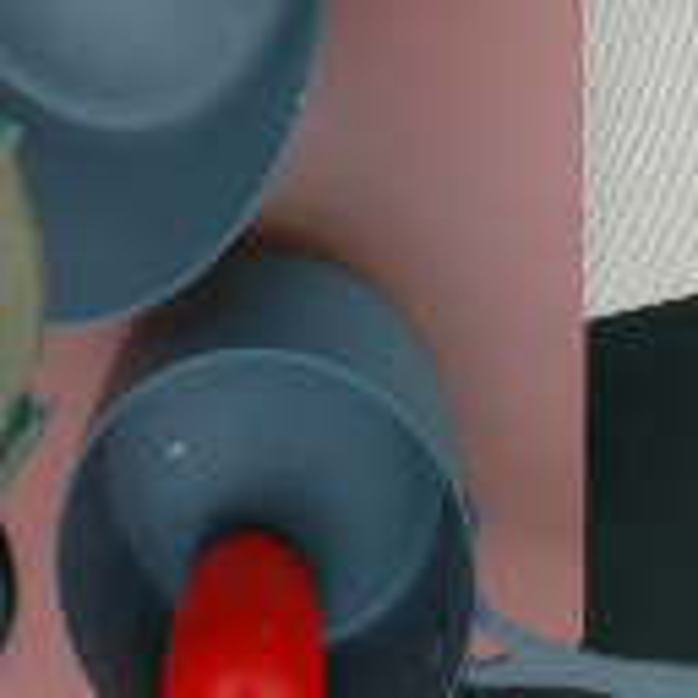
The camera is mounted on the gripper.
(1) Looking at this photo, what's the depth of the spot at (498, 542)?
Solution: 0.234 m
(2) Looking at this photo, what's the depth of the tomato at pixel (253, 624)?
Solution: 0.210 m
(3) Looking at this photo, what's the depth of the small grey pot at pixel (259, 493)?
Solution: 0.228 m
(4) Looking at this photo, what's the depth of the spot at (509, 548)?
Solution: 0.235 m
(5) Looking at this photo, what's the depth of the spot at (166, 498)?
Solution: 0.227 m
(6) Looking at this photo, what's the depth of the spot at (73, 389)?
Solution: 0.216 m
